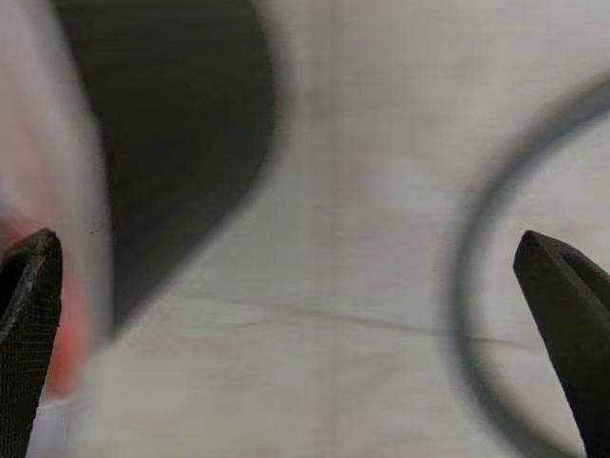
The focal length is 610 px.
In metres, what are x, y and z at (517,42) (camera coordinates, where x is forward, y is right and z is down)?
(0.290, 0.095, -0.084)

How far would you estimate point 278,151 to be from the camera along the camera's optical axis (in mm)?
352

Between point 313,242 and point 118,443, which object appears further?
point 118,443

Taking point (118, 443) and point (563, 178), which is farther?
point (118, 443)

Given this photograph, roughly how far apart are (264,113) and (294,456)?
249 millimetres

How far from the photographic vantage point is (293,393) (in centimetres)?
41.5

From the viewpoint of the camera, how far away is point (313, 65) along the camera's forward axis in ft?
1.068

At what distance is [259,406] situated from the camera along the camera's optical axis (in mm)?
429

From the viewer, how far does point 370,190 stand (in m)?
0.343

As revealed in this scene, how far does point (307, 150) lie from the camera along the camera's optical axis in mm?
346

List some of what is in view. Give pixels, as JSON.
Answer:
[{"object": "bin", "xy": [188, 119]}]

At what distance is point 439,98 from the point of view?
12.26 inches

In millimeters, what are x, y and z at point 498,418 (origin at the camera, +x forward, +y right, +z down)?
(365, 114, 113)

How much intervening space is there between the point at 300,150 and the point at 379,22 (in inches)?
3.12

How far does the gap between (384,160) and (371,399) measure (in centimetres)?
16.0

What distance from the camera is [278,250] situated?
0.379 meters

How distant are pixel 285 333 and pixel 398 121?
0.517 feet

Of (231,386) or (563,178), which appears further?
(231,386)
